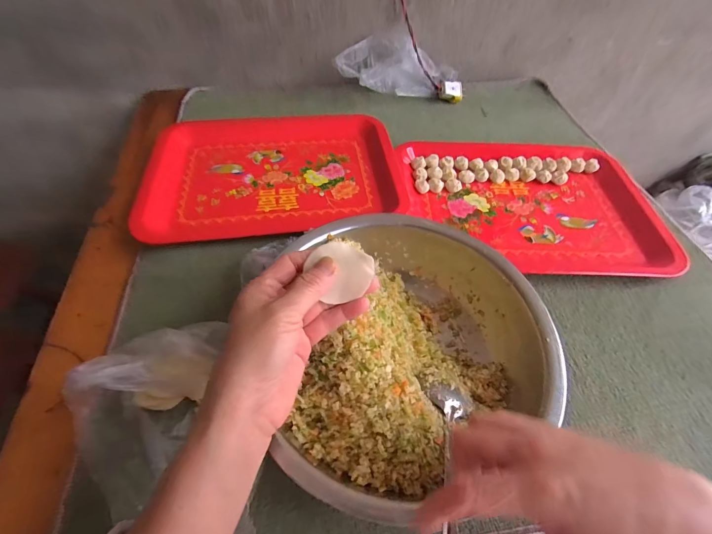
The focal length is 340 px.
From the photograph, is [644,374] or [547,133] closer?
[644,374]

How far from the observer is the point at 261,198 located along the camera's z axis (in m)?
0.51

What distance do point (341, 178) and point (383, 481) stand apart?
0.42 metres

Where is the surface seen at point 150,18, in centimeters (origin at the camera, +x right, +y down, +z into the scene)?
(-36.0, -43.6, 60.3)

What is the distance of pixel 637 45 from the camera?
0.78 meters

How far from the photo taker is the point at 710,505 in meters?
0.18

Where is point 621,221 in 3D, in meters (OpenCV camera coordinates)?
(0.393, -0.067, 0.510)

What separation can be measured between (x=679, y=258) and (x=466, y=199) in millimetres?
282

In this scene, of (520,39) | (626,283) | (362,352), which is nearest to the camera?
(362,352)

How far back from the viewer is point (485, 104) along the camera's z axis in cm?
70.6

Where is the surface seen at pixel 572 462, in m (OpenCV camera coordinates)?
(0.121, 0.109, 0.192)

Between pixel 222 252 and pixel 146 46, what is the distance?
484mm

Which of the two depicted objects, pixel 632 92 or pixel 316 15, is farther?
pixel 632 92

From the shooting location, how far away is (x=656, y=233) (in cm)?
47.8

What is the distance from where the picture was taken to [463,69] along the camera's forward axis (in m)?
0.74

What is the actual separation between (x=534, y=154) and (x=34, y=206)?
3.351 feet

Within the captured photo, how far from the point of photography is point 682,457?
326mm

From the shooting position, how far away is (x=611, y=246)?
0.49 m

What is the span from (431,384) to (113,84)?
0.80 metres

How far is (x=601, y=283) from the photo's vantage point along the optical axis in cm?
44.2

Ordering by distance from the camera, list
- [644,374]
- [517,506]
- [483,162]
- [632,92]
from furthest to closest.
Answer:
[632,92] → [483,162] → [644,374] → [517,506]

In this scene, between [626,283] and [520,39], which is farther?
[520,39]

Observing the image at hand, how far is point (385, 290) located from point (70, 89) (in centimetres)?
75.8
